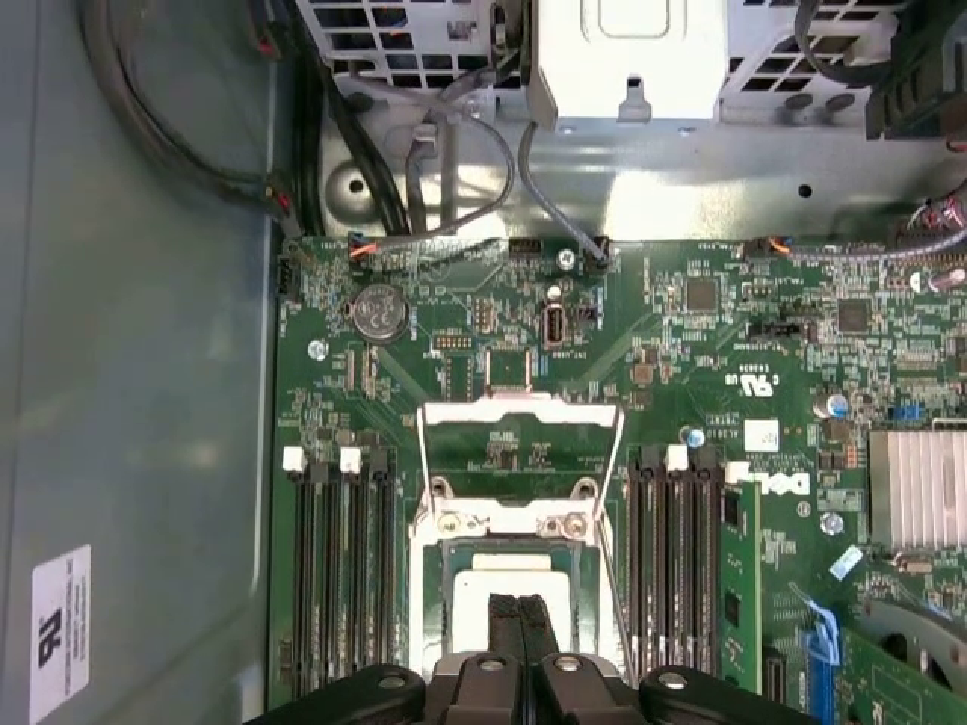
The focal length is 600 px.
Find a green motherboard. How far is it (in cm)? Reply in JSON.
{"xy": [753, 366], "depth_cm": 22.6}
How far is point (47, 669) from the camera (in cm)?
11.5
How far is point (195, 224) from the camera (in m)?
0.17
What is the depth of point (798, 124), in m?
0.25
